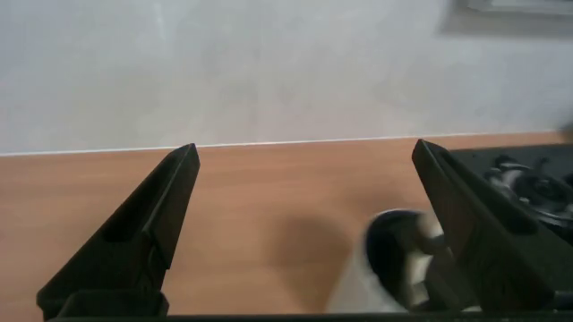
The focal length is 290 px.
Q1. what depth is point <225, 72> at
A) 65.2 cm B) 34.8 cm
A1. A) 65.2 cm

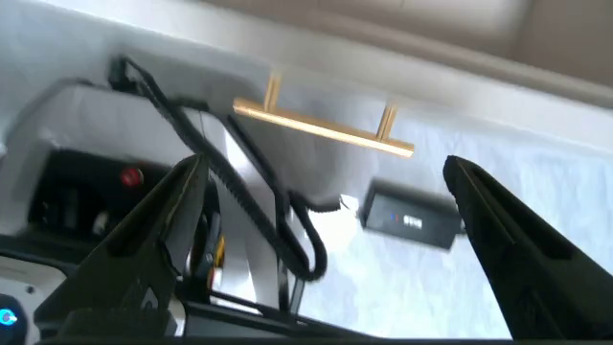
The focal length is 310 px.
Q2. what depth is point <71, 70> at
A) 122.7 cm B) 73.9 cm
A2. B) 73.9 cm

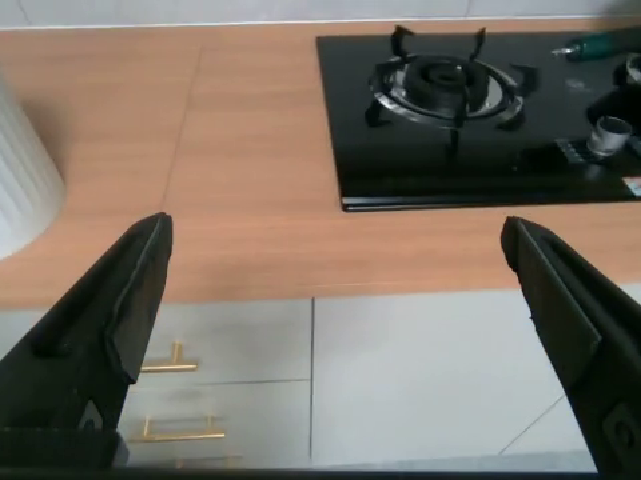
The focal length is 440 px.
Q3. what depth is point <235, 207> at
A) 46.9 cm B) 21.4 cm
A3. A) 46.9 cm

